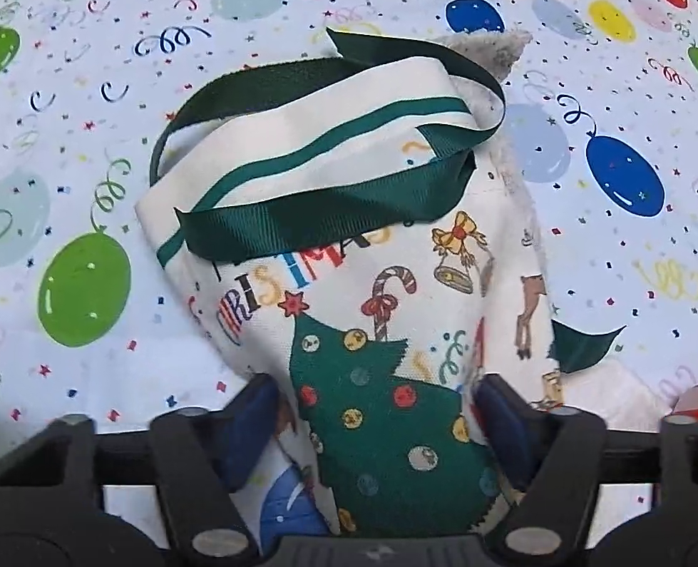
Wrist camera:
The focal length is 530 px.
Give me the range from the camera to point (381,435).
13.6 cm
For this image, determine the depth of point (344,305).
14.8 cm
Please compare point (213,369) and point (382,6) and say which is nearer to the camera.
point (213,369)
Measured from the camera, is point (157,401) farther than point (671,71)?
no
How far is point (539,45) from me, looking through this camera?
28.6 cm
